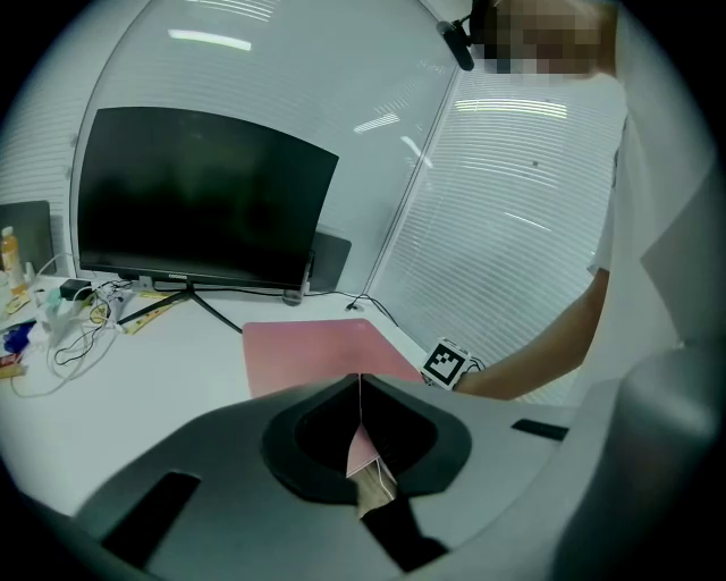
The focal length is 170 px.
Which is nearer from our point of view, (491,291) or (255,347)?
(255,347)

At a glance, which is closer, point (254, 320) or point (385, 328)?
point (254, 320)

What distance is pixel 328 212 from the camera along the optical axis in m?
0.616

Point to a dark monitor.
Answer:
(204,200)

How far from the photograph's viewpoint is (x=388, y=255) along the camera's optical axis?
86.1cm

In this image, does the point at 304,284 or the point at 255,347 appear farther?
the point at 304,284

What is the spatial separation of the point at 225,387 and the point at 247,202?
37.5 centimetres

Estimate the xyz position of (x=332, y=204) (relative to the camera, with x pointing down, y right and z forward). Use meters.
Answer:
(-0.328, -0.103, 0.609)

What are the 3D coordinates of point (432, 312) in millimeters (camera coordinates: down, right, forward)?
(90, 300, 671)

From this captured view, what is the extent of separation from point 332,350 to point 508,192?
78.7cm

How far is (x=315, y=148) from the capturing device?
1.048 ft

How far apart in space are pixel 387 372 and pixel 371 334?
0.577 feet

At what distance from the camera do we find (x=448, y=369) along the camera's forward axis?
0.244 metres

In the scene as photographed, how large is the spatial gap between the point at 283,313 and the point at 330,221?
38.7 centimetres

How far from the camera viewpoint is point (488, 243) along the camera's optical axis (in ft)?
1.681

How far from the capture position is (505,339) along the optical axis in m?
0.451

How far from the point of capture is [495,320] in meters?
0.485

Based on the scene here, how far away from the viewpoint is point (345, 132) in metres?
0.479
